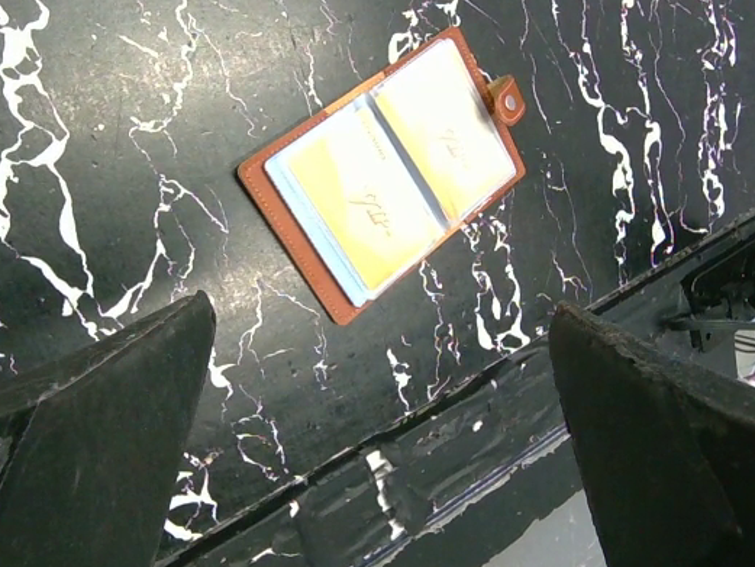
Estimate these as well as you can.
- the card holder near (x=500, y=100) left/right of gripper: right
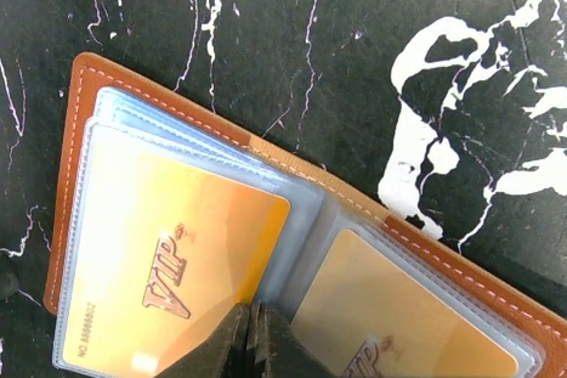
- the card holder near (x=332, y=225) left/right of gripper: right
